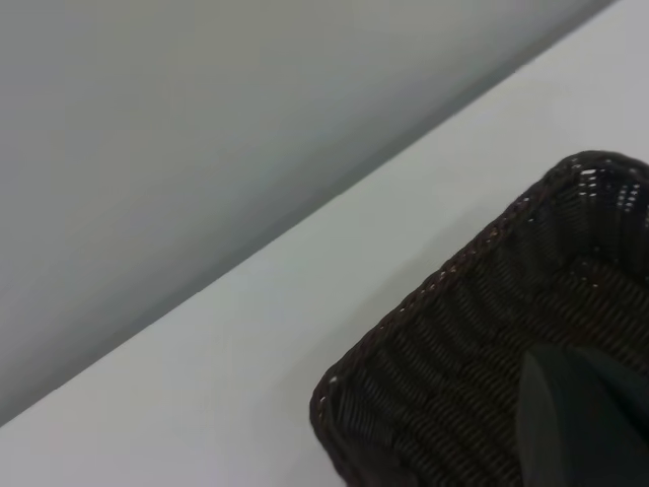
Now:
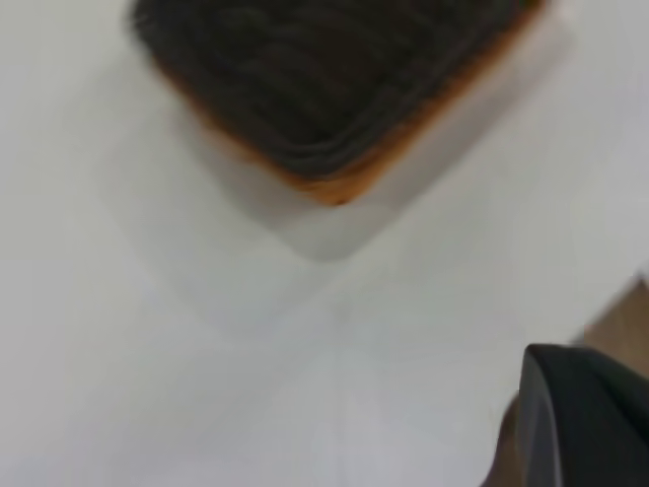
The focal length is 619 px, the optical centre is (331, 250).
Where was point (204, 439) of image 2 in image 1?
out of view
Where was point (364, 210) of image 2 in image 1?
out of view
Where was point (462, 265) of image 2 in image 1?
out of view
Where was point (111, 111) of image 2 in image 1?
[273, 436]
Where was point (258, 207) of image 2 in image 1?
out of view
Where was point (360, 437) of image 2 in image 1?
out of view
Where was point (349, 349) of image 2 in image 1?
out of view
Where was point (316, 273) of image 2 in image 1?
out of view
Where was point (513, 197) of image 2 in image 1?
out of view
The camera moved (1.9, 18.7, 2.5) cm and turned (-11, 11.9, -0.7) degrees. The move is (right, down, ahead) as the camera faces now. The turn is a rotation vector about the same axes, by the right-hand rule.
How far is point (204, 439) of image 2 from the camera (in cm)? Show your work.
Match in image 1: out of view, so can't triangulate
Depth ~ 44.8 cm
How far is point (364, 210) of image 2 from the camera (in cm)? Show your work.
Match in image 1: out of view, so can't triangulate
Depth ~ 50.3 cm
